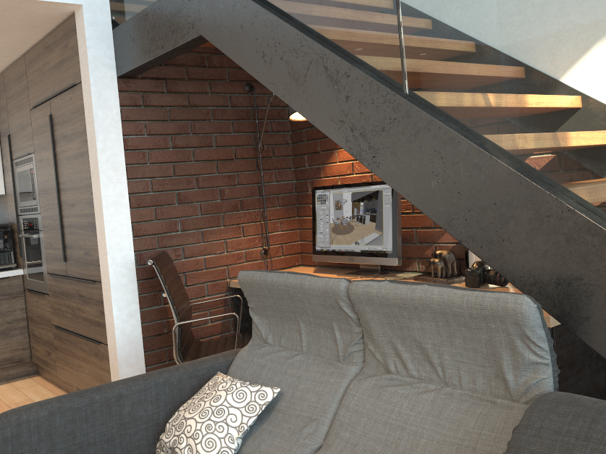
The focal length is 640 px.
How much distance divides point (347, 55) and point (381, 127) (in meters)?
0.32

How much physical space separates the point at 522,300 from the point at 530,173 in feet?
1.17

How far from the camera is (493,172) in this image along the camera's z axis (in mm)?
1733

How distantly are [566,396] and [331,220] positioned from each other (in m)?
2.46

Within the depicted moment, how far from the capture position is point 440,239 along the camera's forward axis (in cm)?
344

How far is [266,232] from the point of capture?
415 cm

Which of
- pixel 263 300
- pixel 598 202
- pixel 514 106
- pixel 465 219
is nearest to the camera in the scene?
pixel 598 202

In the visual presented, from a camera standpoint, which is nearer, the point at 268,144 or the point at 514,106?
the point at 514,106

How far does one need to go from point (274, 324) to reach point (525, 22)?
1372mm

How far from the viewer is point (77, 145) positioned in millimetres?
3746

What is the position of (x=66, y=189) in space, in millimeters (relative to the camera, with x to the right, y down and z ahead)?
(-1486, -236, 3983)

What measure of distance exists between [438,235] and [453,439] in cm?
189

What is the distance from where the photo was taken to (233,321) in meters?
4.06

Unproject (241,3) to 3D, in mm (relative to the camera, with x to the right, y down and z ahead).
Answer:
(-248, -899, 2558)

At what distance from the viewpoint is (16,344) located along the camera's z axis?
4955mm

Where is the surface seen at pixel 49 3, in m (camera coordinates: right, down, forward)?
(-1.37, -1.21, 3.39)

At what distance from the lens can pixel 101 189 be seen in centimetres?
353

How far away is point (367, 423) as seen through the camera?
187 centimetres

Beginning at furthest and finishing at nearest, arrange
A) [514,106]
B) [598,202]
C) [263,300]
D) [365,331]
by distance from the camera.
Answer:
[263,300], [365,331], [514,106], [598,202]

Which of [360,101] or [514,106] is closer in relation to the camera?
[514,106]

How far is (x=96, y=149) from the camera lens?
11.5 ft

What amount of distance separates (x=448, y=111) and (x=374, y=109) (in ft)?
0.86
